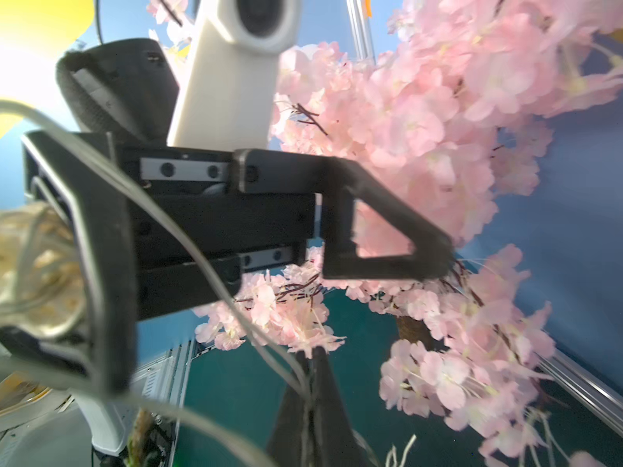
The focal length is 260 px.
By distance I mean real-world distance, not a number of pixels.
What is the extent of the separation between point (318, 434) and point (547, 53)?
8.98 inches

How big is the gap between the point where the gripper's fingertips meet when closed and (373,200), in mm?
72

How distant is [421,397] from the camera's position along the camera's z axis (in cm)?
25.5

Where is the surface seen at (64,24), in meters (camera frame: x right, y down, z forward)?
(-0.514, -0.404, 0.505)

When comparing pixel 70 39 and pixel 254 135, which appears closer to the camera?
pixel 254 135

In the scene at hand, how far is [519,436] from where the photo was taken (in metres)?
0.194

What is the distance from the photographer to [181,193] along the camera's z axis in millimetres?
109

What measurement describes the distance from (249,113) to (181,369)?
2.754 ft

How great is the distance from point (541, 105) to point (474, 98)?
57mm

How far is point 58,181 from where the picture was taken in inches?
2.59

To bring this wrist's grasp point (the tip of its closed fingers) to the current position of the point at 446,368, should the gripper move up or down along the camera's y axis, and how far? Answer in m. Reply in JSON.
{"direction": "down", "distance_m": 0.063}

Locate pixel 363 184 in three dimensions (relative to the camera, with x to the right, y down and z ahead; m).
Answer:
(0.025, -0.022, 0.126)

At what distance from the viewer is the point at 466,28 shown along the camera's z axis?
0.567 ft

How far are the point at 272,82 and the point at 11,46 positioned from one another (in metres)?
0.759

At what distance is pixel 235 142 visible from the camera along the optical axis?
0.422 ft

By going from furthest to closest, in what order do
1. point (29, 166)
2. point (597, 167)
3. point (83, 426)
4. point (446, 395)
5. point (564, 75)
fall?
point (83, 426)
point (597, 167)
point (446, 395)
point (564, 75)
point (29, 166)

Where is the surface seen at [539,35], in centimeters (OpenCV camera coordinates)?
(13.8, -11.2, 15.7)

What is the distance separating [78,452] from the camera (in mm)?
640

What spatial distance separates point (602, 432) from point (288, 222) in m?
0.599

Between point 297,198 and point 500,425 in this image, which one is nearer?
point 297,198

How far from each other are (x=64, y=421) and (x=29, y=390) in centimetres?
18.8

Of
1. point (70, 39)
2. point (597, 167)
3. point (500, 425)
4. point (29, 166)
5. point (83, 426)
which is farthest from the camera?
point (83, 426)

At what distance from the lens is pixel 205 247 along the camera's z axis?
112mm

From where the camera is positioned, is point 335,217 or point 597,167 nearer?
point 335,217

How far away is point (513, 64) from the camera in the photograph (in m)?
0.163

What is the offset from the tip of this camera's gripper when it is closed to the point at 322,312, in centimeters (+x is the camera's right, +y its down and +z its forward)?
(1.7, 5.0, 25.3)

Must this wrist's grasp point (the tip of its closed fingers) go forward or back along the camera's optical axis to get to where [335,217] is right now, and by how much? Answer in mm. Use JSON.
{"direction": "forward", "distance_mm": 46}
